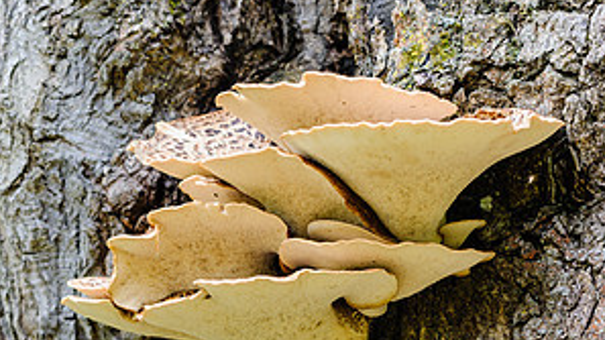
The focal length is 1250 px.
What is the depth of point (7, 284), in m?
1.090
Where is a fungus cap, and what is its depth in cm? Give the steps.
Location: (418, 161)
Endpoints: (290, 149), (561, 125)
Apparent size = √((561 − 290)² + (149 − 125)²) = 272 px
Actual size ≈ 18.0 cm
Depth = focal length × actual size ÷ apparent size = 1250 × 18.0 ÷ 272 = 82.7 cm
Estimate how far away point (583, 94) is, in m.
0.886
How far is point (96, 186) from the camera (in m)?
1.043
